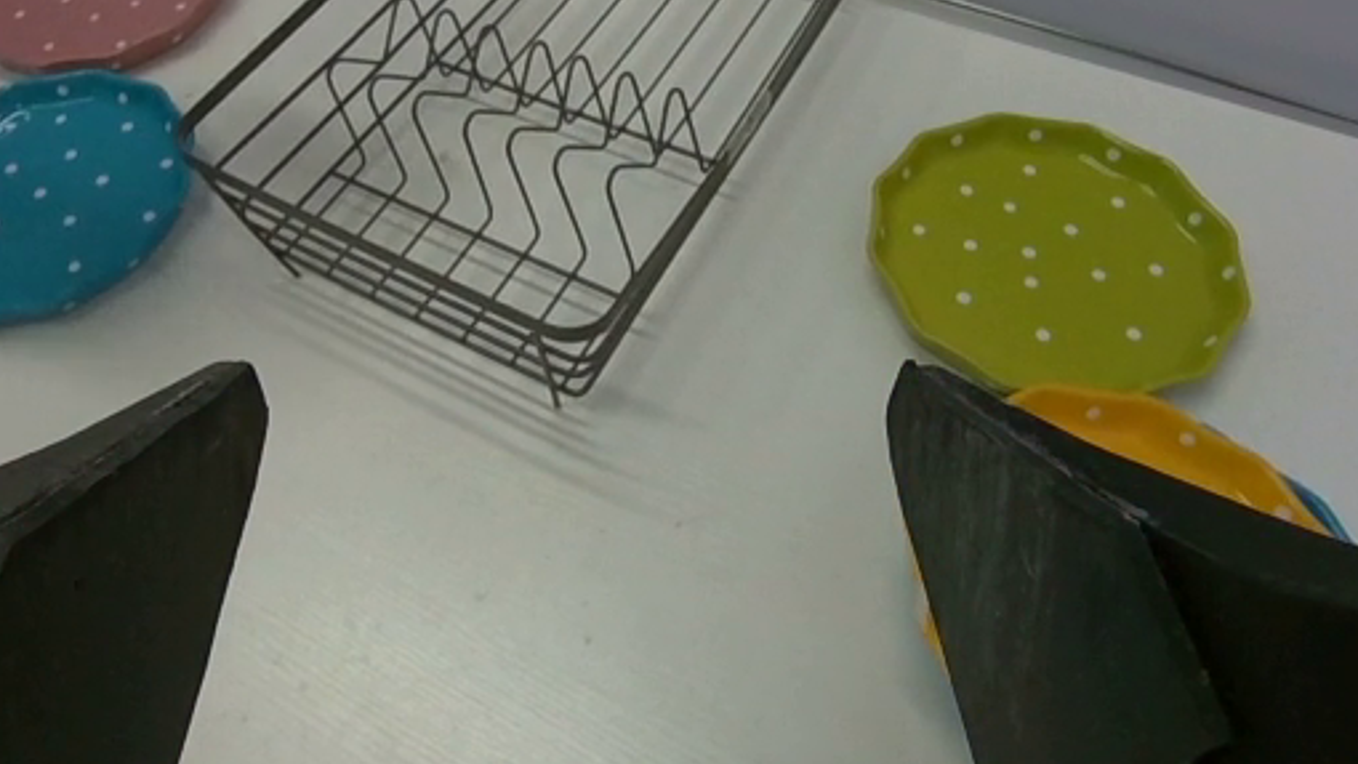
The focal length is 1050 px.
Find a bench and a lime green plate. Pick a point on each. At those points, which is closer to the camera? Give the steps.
Bench: pixel (603, 613), depth ~ 47.1 cm
Lime green plate: pixel (1055, 248), depth ~ 57.1 cm
Compare the depths: 47.1 < 57.1
Closer: bench
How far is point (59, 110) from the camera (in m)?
0.685
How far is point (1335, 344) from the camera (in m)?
0.532
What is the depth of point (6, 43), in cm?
73.4
